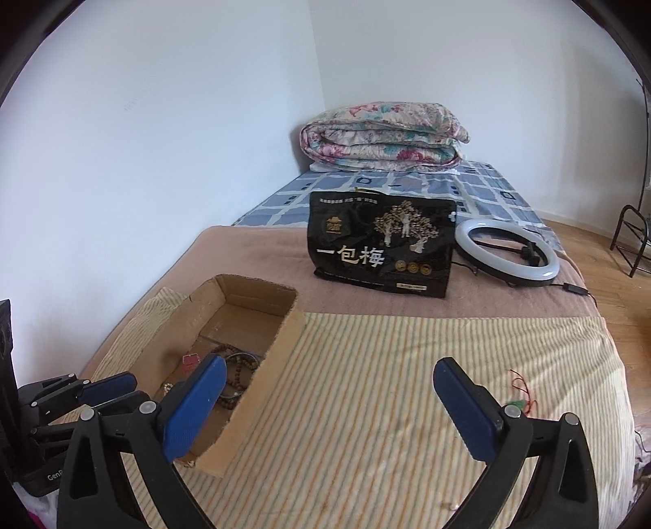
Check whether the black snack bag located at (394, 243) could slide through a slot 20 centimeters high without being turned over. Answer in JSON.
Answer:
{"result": true}
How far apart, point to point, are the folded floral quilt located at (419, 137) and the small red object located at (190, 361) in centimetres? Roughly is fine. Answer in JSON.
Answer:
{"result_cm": 108}
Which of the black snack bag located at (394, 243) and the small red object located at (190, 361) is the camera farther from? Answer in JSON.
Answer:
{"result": "black snack bag"}
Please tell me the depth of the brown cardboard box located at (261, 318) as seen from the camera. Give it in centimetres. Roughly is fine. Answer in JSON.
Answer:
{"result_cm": 37}
